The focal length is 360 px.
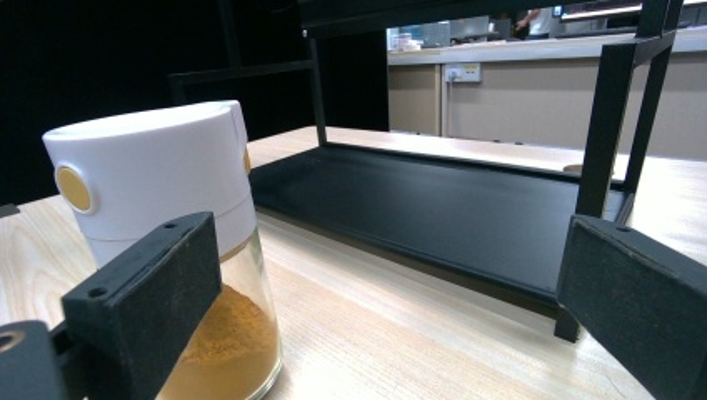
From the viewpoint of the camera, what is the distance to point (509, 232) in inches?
10.98

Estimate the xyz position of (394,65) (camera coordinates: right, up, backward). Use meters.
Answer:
(0.217, 0.701, -1.890)

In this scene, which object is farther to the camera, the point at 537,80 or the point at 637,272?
the point at 537,80

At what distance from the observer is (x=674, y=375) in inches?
2.46

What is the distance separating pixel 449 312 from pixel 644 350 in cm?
15.2

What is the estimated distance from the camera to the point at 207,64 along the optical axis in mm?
1384

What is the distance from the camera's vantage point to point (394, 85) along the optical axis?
1.932 metres

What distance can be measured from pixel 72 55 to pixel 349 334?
51.95 inches

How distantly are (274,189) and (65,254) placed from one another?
0.664 ft

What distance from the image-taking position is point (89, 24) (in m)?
1.100

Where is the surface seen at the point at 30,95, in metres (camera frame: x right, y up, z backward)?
(-0.923, 0.299, -1.033)

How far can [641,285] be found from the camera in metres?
0.068

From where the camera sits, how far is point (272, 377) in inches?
6.61

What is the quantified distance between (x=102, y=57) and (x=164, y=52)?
193 millimetres

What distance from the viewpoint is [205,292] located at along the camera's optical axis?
8.3cm

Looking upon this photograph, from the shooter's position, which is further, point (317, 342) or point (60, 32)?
point (60, 32)

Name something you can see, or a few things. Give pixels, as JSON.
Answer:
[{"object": "shaker", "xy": [162, 170]}]

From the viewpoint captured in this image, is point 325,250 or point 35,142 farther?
point 35,142
